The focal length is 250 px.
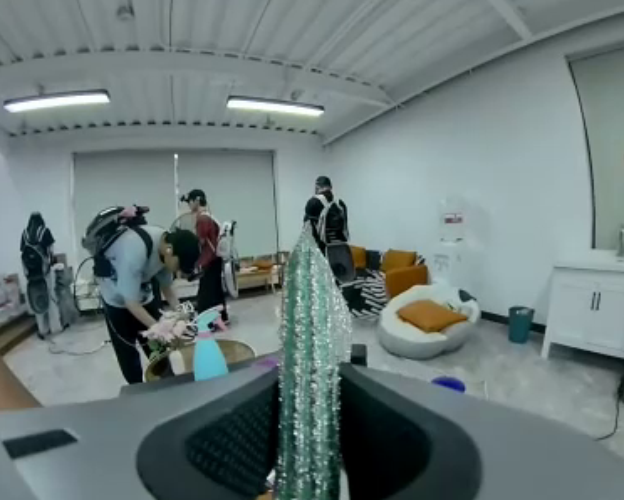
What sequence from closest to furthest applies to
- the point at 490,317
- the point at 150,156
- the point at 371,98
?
the point at 490,317 < the point at 371,98 < the point at 150,156

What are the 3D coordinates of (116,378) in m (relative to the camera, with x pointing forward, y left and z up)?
(1.834, 1.768, -1.167)

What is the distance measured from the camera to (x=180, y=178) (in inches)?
156.45

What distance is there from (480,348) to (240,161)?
14.556 feet

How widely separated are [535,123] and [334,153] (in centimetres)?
338.4

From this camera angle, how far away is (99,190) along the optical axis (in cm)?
343.1

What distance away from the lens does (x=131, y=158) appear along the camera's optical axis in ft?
11.76

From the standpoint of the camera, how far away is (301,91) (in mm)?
3064

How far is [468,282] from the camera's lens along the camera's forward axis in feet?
8.06

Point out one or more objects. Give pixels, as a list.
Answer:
- glittery green scrubbing cloth (306,406)

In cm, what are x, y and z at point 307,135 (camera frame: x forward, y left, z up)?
(467.1, 8.9, 224.2)

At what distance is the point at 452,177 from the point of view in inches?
103.85

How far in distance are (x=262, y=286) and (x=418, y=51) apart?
4.14 m

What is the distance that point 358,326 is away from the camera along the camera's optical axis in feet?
8.85

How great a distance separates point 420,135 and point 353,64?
121.7cm

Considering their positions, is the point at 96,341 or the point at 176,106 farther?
the point at 176,106

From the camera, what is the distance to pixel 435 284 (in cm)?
247.9

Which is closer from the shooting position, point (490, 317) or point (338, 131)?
point (490, 317)
